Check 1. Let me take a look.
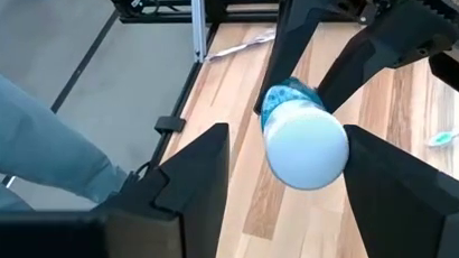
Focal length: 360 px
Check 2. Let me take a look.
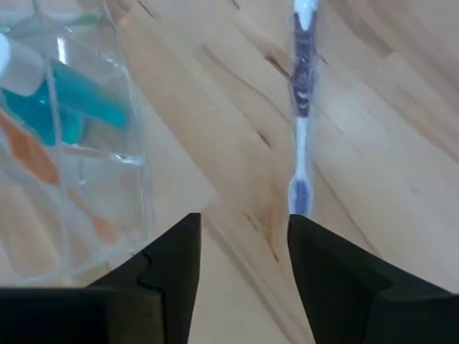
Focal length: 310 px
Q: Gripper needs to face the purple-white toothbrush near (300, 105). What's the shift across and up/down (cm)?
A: 4.1 cm to the right, 2.8 cm up
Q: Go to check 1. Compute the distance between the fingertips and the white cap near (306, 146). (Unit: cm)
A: 1.4 cm
